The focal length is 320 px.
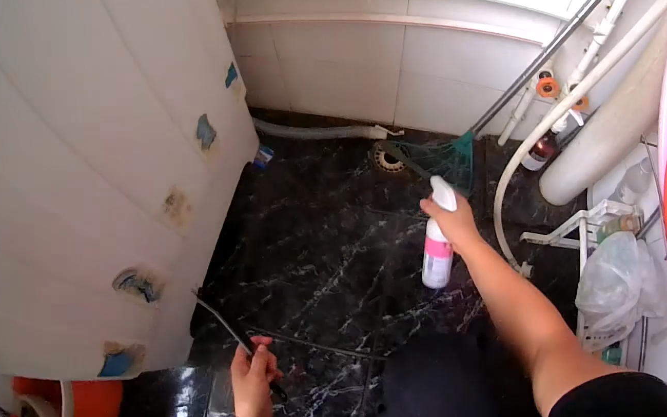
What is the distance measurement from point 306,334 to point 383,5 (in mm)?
687

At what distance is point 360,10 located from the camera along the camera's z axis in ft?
1.70

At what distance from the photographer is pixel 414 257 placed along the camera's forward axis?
2.321 ft

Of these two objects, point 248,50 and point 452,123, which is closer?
point 248,50

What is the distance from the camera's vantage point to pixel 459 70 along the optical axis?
610mm

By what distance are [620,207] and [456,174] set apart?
0.41 metres

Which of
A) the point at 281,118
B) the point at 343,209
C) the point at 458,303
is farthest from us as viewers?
the point at 281,118

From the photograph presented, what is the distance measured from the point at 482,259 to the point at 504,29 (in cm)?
43.5

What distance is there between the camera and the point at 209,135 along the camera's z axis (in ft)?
1.86

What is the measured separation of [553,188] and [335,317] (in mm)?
606

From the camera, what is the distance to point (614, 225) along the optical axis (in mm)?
455

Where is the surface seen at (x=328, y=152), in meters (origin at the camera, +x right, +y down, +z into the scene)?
(-0.016, -0.151, 0.848)

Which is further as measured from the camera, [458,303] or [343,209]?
[343,209]

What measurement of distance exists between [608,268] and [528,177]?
38.0 centimetres

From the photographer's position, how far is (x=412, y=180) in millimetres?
794

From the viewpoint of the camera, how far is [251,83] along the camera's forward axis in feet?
2.59

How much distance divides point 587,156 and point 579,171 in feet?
0.19

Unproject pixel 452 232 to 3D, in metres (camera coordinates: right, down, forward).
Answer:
(0.192, 0.041, 0.488)

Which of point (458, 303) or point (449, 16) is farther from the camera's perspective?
point (458, 303)

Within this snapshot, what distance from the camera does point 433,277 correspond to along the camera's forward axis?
569 millimetres

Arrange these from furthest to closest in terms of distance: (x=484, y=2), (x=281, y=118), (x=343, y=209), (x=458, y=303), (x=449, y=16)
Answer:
(x=281, y=118)
(x=343, y=209)
(x=458, y=303)
(x=449, y=16)
(x=484, y=2)

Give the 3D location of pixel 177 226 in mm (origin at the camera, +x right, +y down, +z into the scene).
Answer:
(-276, 37, 512)

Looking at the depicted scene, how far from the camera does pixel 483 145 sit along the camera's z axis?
77.3cm
